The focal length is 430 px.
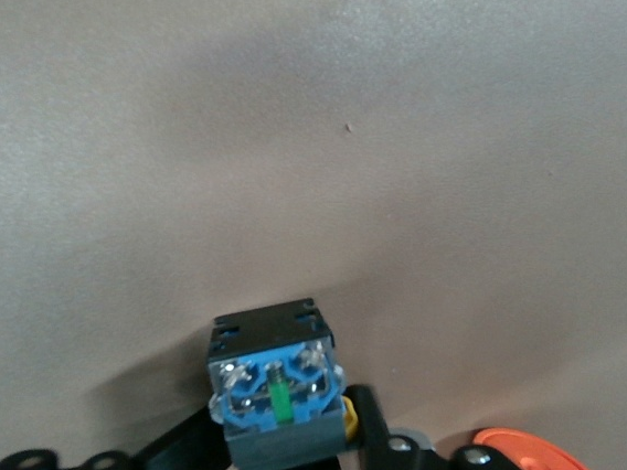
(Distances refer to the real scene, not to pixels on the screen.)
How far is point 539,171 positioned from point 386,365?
84mm

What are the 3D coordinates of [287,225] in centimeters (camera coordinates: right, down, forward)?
(-0.8, -0.3, 13.0)

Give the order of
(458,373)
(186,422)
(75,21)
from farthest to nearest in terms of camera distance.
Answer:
(458,373), (186,422), (75,21)

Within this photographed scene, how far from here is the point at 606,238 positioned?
155mm

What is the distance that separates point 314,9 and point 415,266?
83mm

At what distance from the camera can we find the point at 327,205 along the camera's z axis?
13.1 centimetres

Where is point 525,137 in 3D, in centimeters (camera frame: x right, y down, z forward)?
(7.0, -3.2, 13.9)

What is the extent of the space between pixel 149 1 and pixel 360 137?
0.066 m

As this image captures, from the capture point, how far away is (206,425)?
0.431 ft

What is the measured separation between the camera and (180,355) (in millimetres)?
133

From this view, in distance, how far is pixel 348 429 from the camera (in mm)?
119

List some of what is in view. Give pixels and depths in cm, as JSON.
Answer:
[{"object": "yellow-capped button", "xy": [276, 395], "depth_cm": 10.7}]

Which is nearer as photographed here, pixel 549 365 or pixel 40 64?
pixel 40 64

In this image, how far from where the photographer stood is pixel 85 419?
131 millimetres

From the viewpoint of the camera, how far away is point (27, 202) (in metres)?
0.115

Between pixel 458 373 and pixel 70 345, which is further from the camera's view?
pixel 458 373

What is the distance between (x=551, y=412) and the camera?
0.169 metres

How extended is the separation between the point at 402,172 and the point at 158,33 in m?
0.078
